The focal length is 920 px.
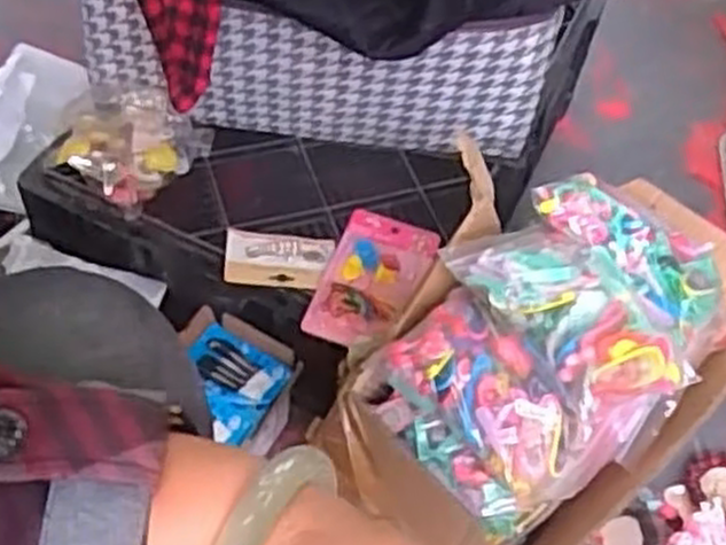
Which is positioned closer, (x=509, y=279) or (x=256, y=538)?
(x=256, y=538)

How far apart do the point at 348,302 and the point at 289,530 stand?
46.2 cm

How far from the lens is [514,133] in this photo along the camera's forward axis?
82.3cm

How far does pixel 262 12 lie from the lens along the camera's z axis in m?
0.688

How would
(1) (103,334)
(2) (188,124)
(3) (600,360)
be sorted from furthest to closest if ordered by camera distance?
(2) (188,124) → (3) (600,360) → (1) (103,334)

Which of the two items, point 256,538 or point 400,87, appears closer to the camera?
point 256,538

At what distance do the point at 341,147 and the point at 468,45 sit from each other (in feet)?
0.632

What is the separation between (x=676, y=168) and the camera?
1145mm

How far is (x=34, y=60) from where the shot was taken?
0.994 m

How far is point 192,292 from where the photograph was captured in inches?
31.54

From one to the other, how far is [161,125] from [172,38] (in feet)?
0.428

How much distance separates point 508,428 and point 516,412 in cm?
1.1

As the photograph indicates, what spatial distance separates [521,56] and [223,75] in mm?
253

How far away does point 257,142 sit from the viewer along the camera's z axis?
0.857m

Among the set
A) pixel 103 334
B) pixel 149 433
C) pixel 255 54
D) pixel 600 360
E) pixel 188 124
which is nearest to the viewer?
pixel 149 433

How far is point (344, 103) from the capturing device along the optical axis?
79.7 cm

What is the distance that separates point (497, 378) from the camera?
0.600m

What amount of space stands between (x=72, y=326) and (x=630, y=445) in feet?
1.314

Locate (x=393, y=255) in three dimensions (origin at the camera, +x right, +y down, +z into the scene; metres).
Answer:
(0.025, -0.016, 0.779)

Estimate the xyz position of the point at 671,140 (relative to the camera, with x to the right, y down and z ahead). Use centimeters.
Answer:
(39.3, -17.1, 117.4)

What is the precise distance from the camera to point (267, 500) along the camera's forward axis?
30.1 cm

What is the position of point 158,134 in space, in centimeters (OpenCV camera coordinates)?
(-18.0, -12.2, 78.8)
